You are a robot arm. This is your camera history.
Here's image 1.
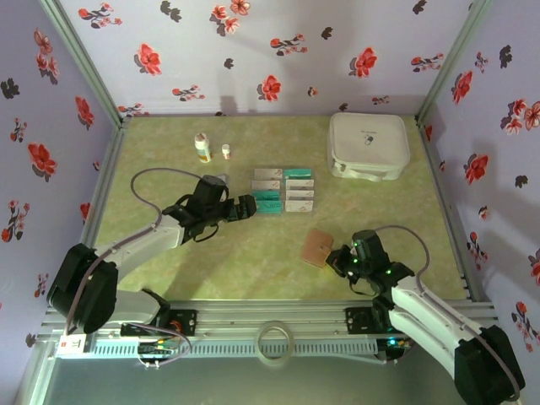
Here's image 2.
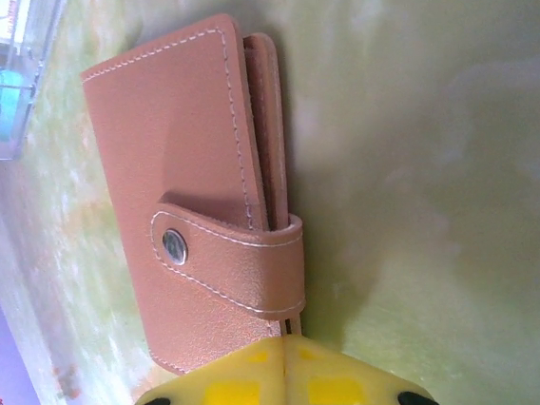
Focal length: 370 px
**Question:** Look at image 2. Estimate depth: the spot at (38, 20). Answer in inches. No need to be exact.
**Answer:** Roughly 7 inches.

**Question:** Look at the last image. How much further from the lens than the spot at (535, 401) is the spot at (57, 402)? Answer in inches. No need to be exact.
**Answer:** 16 inches.

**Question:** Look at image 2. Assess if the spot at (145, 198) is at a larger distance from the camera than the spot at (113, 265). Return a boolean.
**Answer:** False

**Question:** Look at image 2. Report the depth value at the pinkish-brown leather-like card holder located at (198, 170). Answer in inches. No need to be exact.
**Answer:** It's roughly 4 inches from the lens.

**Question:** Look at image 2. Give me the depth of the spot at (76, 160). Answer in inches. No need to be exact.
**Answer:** About 7 inches.

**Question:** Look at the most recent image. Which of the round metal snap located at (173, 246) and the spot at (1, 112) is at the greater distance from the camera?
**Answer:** I think the spot at (1, 112).

